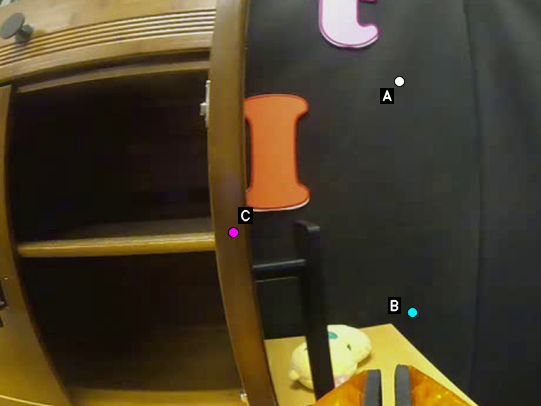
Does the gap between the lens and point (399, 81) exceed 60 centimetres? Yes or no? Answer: yes
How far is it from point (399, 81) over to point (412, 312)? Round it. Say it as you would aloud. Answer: seventy-nine centimetres
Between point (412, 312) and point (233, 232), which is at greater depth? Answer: point (412, 312)
